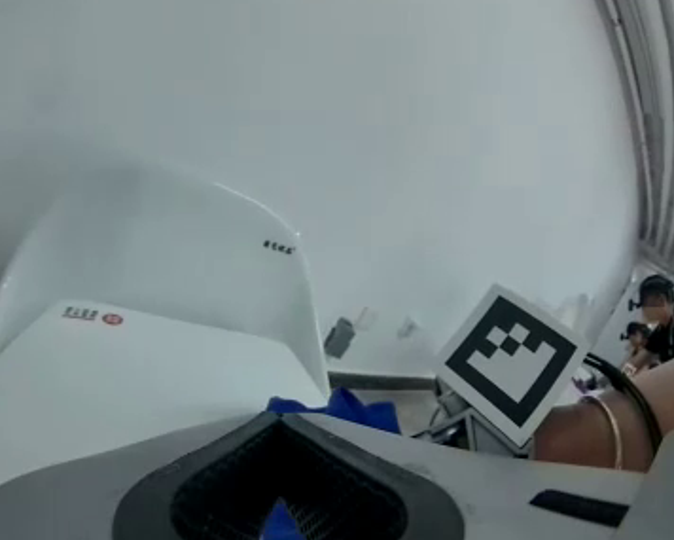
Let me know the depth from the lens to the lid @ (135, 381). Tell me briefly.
The lid @ (135, 381) sits about 0.205 metres away.

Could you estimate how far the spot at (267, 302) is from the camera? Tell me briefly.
Approximately 0.419 metres.

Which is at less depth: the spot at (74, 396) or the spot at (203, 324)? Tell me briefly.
The spot at (74, 396) is closest.

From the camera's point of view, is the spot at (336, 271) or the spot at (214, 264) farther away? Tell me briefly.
It's the spot at (336, 271).

